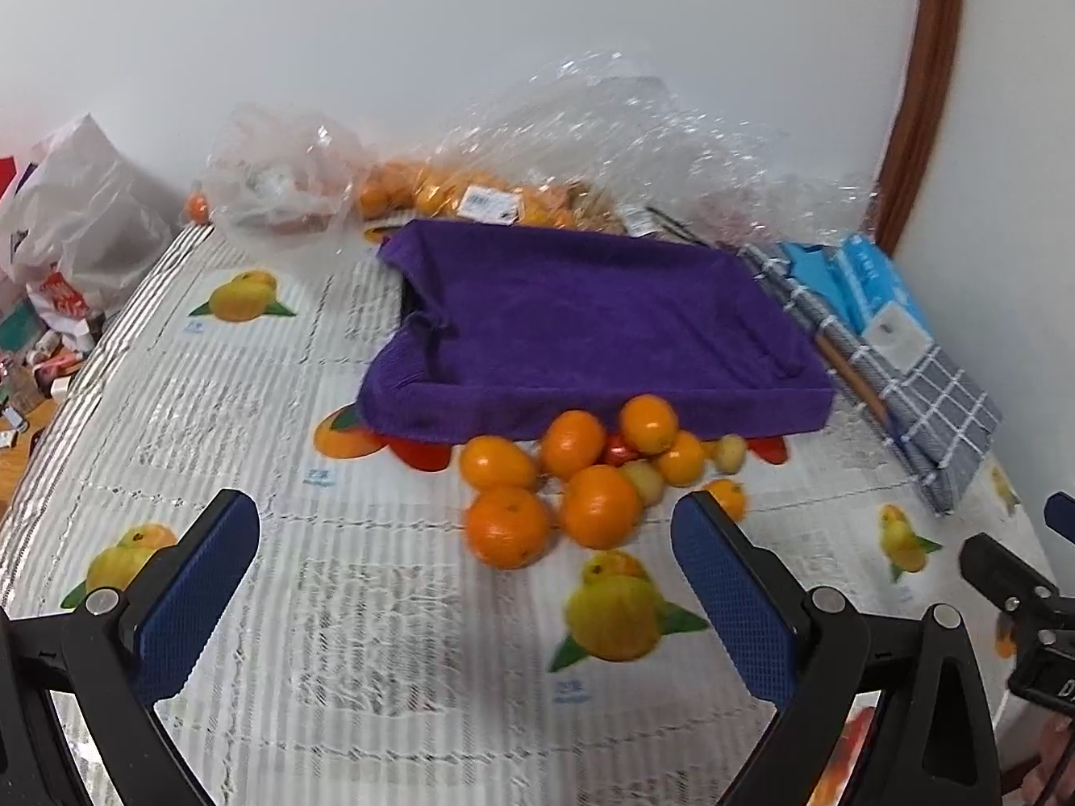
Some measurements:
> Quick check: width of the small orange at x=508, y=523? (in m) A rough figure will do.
0.04 metres, roughly.
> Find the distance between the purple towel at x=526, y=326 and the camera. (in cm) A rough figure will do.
About 37 centimetres.
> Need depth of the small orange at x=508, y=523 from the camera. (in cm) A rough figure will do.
It's roughly 22 centimetres from the lens.
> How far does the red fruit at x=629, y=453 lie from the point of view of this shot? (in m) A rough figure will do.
Close to 0.27 metres.
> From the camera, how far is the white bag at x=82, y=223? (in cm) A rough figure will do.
Close to 41 centimetres.
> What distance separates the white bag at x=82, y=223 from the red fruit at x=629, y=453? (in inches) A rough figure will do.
Roughly 22 inches.
